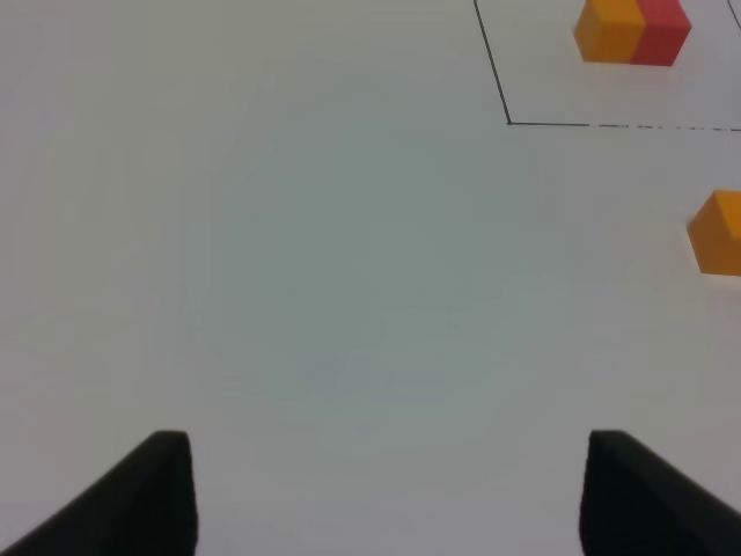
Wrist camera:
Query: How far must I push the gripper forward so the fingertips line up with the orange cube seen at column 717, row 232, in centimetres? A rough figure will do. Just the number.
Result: 33
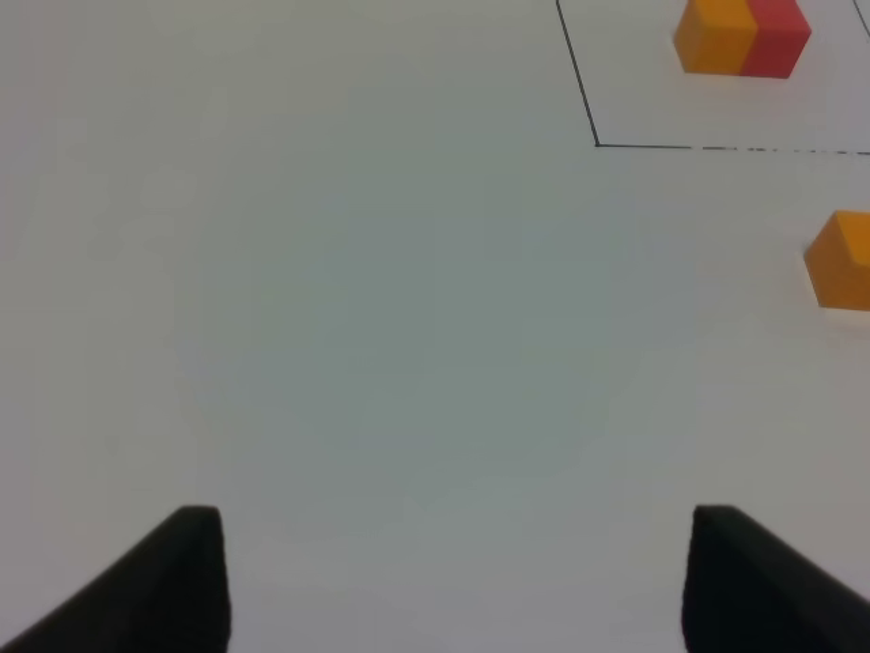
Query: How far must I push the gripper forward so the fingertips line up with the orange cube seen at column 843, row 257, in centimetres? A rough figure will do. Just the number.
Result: 33
